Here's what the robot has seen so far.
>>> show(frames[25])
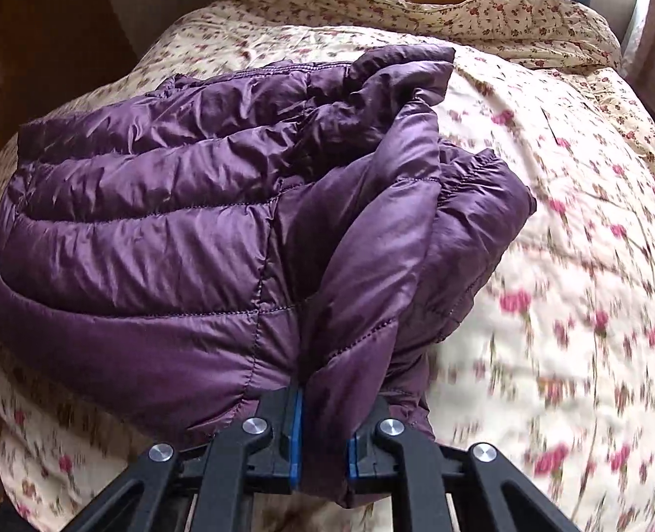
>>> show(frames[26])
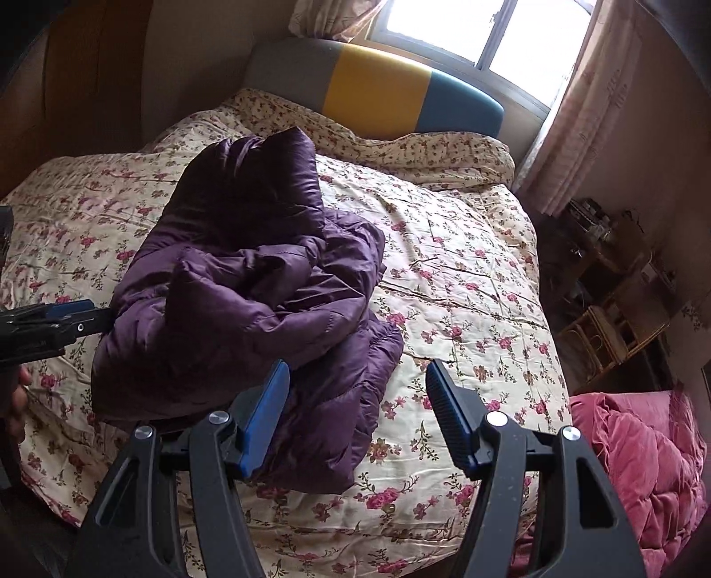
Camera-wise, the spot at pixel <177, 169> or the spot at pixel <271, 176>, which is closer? the spot at pixel <271, 176>
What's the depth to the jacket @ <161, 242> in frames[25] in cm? 11.7 centimeters
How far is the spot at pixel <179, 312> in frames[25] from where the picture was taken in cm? 10.7 centimeters
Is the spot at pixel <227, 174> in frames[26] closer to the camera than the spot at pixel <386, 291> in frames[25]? no
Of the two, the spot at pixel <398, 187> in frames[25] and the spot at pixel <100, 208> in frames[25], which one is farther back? the spot at pixel <100, 208> in frames[25]
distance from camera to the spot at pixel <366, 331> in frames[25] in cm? 8.1 centimeters
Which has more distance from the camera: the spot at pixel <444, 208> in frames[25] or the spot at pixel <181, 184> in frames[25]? the spot at pixel <181, 184> in frames[25]
